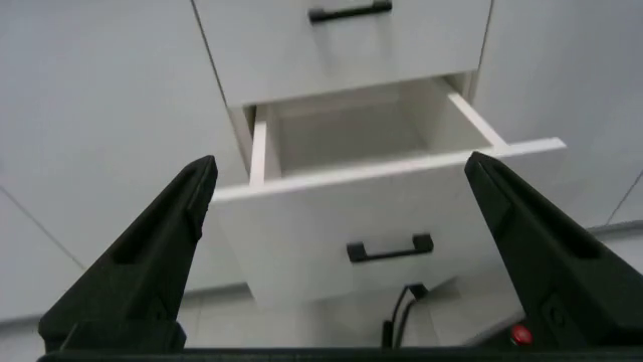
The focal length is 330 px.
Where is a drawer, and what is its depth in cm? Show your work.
Location: (284, 58)
Opposite edges: (211, 53), (480, 53)
Span in pixels = 480 - 211 = 269 px
Physical span: about 37.4 cm
Distance from the camera = focal length * physical span / span in pixels = 330 * 37.4 / 269 = 45.9 cm
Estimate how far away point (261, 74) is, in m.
0.447
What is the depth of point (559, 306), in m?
0.082
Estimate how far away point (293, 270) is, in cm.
42.1
